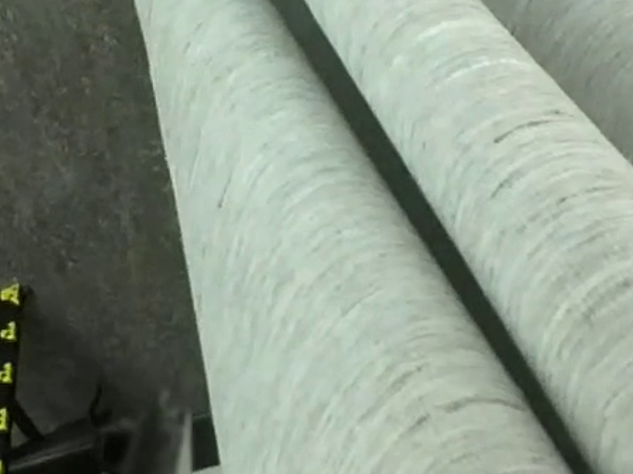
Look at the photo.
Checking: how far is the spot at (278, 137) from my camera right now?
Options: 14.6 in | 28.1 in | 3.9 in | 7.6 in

14.6 in

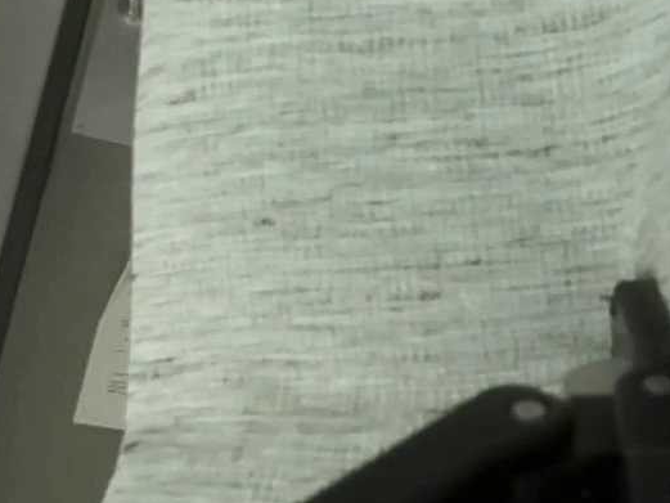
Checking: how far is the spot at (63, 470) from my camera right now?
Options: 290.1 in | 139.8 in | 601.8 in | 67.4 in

67.4 in

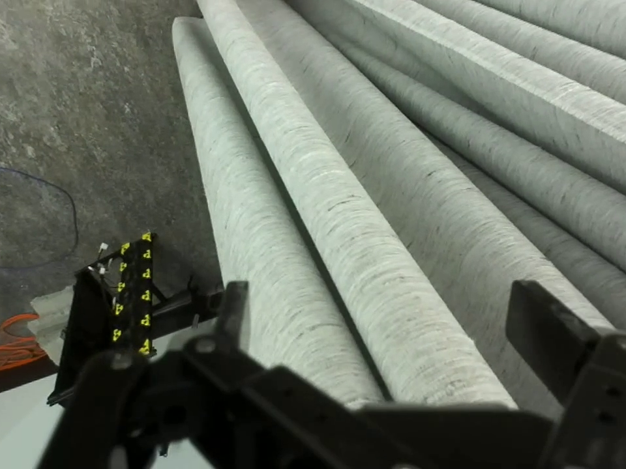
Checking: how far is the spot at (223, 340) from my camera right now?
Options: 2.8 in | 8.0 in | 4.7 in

4.7 in

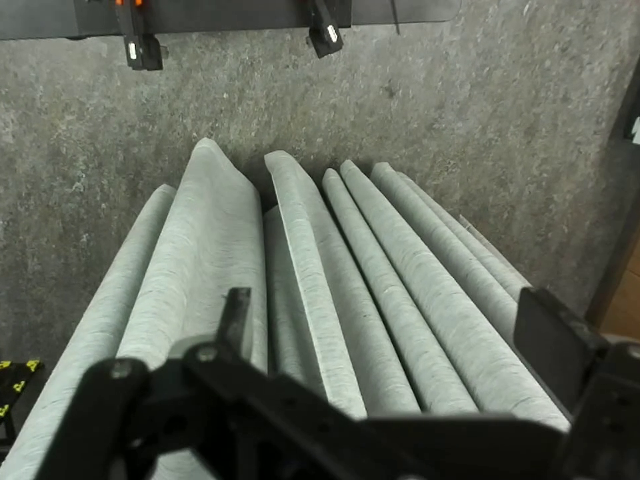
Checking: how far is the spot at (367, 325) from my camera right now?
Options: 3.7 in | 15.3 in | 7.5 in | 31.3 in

31.3 in

